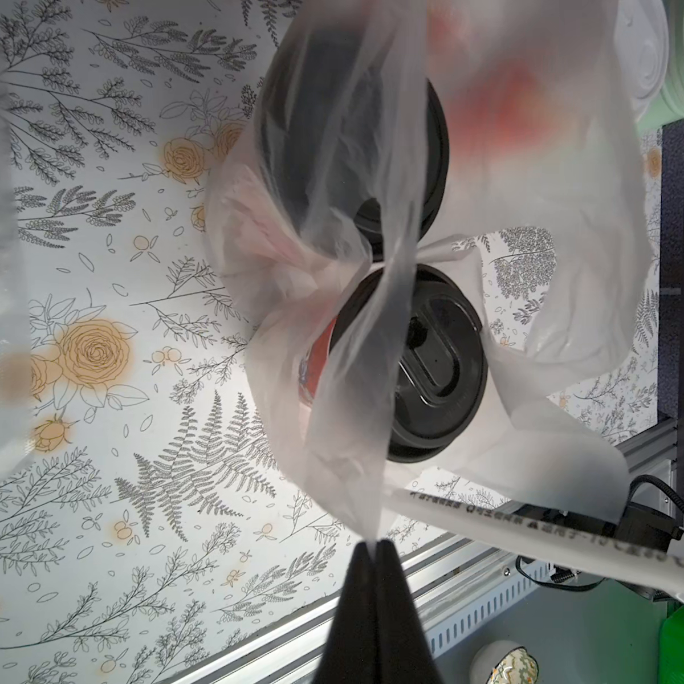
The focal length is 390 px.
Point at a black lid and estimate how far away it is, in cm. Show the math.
Position in the image: (444, 366)
Endpoints: (427, 457), (458, 288)
Size in pixels = sqrt((458 - 427)**2 + (457 - 288)**2) = 172 px
Real size ~ 7.5 cm
Depth = focal length * real size / size in pixels = 390 * 7.5 / 172 = 17.0 cm
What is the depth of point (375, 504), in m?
0.096
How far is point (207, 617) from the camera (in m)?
0.316
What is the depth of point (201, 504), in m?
0.306
